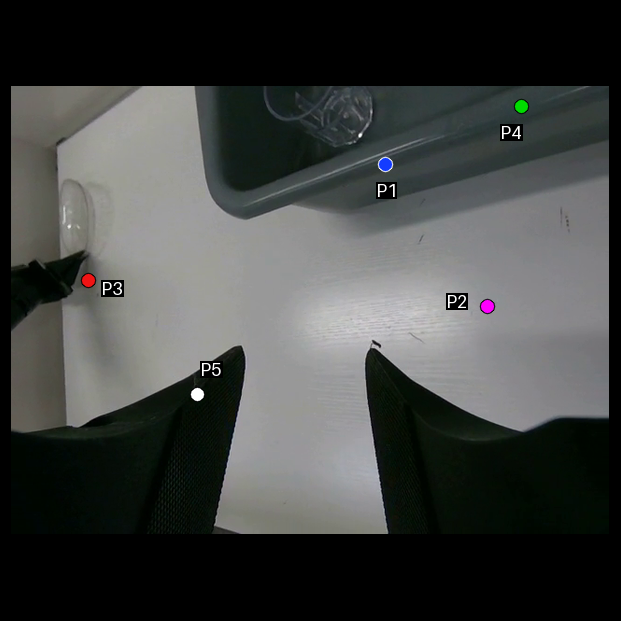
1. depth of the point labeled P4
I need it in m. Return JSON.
{"estimate_m": 0.183}
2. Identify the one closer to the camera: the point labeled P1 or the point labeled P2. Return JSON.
{"estimate": "point labeled P1"}
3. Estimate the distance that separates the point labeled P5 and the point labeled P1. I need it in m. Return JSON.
{"estimate_m": 0.188}
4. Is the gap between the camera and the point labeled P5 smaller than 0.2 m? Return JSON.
{"estimate": true}
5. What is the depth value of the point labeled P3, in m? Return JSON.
{"estimate_m": 0.695}
